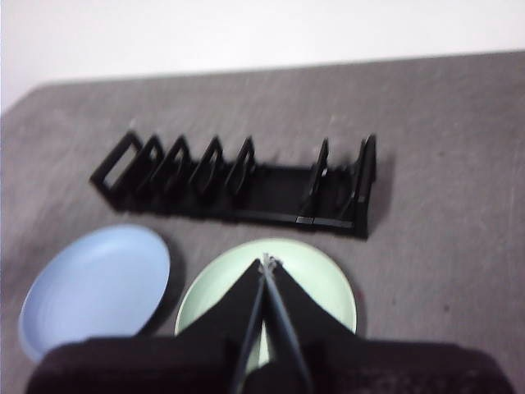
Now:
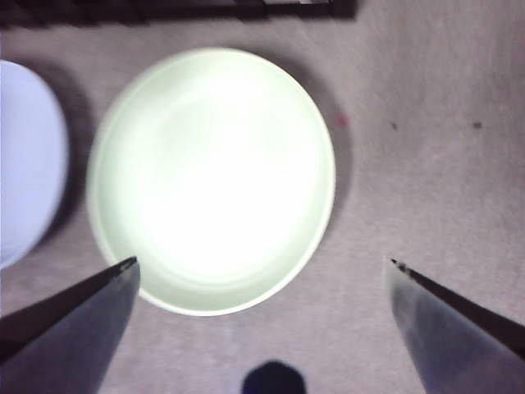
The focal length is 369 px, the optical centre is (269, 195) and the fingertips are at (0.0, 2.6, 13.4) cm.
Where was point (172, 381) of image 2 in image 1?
out of view
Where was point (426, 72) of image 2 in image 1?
[412, 274]
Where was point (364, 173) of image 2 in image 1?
[375, 329]
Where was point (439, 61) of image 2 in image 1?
[418, 269]
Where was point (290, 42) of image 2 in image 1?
[328, 245]
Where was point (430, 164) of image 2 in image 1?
[418, 329]
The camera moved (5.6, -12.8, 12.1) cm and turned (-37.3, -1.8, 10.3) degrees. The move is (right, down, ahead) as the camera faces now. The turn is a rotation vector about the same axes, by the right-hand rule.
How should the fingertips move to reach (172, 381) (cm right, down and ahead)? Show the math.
In image 1: out of view, so can't triangulate
Depth by eye ~ 30.5 cm
Right of the camera ~ -7.9 cm
Down from the camera ~ 15.2 cm
Offset = (right, down, depth) - fingertips = (-7.9, 15.2, 30.5) - (0.0, 2.6, 13.4) = (-7.9, 12.6, 17.1) cm
Between the fingers? no
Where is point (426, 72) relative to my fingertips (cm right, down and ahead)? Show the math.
In image 1: (412, 274)
Lens distortion: small
Corrected for the turn = (412, 274) rotated by (37.3, 1.8, -10.3) degrees = (431, -12)
Disparity in y = -12 - 72 = -84 px
Pixels from centre = -12 - 195 = -207 px
Depth = (focal length * move down - pixels from centre * move ahead) / disparity = (369 * (-12.8) - (-207) * 12.1) / (-84) = (-4723.2 - (-2504.7)) / (-84) = -2218.5 / (-84) = 26.4 cm
Right of the camera = (x - centre x) * depth / focal length = (426 - 269) * 26.4 / 369 = 11.2 cm
Down from the camera = (y - centre y) * depth / focal length = (72 - 195) * 26.4 / 369 = -8.8 cm
Offset = (right, down, depth) - fingertips = (11.2, -8.8, 26.4) - (0.0, 2.6, 13.4) = (11.2, -11.4, 13.0) cm
Between the fingers? no
